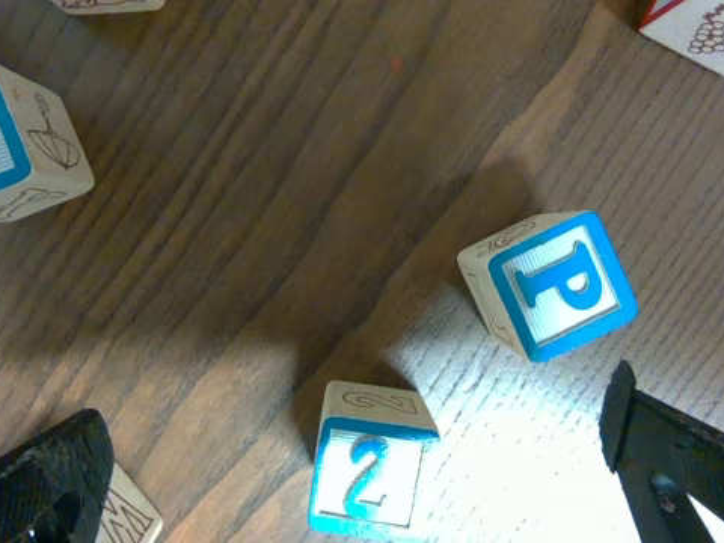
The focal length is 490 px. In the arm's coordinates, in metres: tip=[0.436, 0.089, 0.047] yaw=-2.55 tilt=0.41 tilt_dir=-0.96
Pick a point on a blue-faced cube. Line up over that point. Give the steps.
Blue-faced cube: pixel (376, 436)
Where the gripper would land: (350, 406)
Offset right in the picture: about 0.006 m
Offset up in the picture: about -0.007 m
Picture right, in the arm's axes = (cos(yaw), sin(yaw)) = (cos(-2.55), sin(-2.55)) = (-0.830, -0.558)
Picture up, in the arm's axes = (-sin(yaw), cos(yaw)) = (0.558, -0.830)
Move = offset right * picture right + offset up * picture up = 0.006 * (-0.830, -0.558) + (-0.007) * (0.558, -0.830) = (-0.009, 0.002) m
Goal = tip + move = (0.436, 0.089) + (-0.009, 0.002) = (0.427, 0.091) m
Length of the move = sqrt((-0.009)^2 + 0.002^2) = 0.009 m
Lined up to begin with (within 0.02 m)? 0.009 < 0.02, so yes
